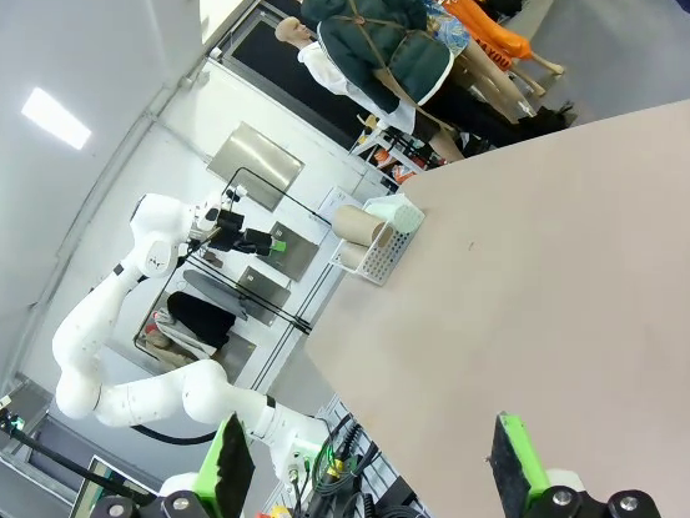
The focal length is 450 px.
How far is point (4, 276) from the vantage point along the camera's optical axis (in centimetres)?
273.1

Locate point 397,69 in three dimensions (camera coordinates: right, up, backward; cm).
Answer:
(23.8, 89.4, -199.6)

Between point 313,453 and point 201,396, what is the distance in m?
0.312

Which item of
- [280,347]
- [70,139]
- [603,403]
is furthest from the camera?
[280,347]

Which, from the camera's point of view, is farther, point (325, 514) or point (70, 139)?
point (70, 139)

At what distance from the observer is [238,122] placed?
4.158 meters

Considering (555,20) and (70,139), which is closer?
(70,139)

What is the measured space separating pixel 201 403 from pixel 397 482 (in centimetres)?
45.9

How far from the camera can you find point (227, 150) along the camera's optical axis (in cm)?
416.2

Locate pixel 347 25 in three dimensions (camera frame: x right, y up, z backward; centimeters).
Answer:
(0.2, 107.5, -189.9)

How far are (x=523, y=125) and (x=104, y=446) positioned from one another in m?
4.353

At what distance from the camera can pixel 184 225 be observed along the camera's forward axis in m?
0.913

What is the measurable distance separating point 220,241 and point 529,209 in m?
0.635

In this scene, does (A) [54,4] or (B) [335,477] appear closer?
(B) [335,477]

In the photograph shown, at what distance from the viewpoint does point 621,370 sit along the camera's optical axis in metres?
0.356

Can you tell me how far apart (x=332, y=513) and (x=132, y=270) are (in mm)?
677

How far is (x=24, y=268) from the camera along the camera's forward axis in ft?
9.893

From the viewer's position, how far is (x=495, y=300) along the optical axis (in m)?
0.594

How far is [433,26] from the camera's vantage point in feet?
7.150

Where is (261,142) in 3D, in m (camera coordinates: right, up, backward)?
(-0.810, 1.122, -4.237)

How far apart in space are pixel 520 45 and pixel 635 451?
117.04 inches

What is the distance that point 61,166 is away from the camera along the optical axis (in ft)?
9.447

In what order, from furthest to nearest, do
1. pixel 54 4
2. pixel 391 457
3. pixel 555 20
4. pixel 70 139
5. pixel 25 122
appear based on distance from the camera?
pixel 555 20, pixel 70 139, pixel 25 122, pixel 54 4, pixel 391 457
